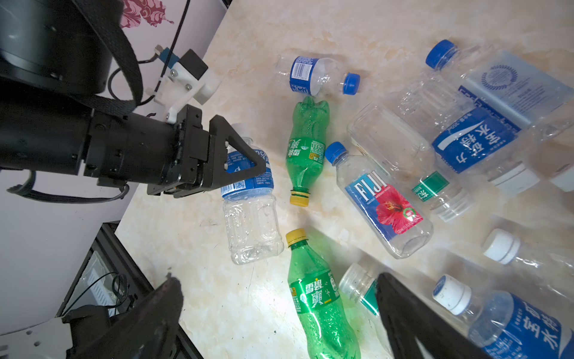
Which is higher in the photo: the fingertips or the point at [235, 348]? The fingertips are higher in the photo.
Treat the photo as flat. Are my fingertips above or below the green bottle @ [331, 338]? The fingertips appear above the green bottle @ [331, 338] in the photo.
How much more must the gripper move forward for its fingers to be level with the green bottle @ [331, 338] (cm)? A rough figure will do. I'd say 6cm.
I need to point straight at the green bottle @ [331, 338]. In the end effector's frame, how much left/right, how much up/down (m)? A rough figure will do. It's 0.06m right and 0.18m down.
